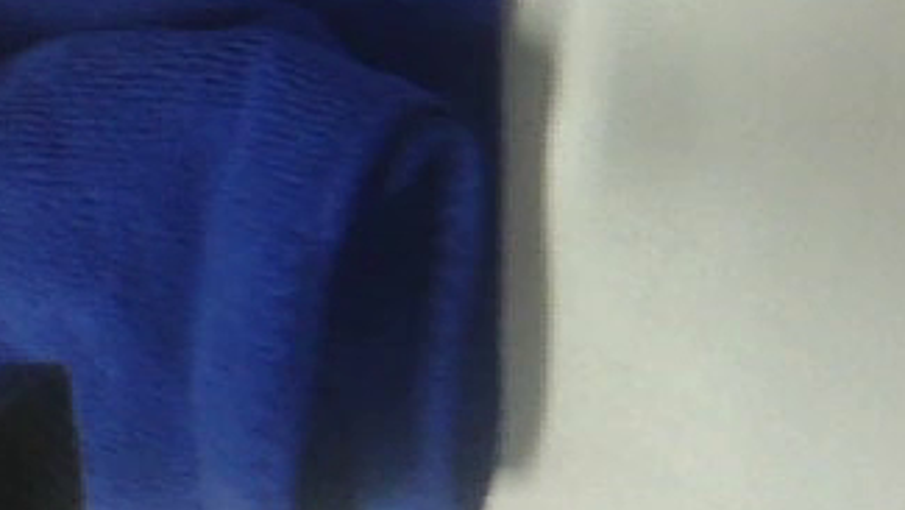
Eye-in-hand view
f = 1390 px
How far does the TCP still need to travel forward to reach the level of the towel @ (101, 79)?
0.076 m
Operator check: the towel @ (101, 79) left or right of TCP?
Left
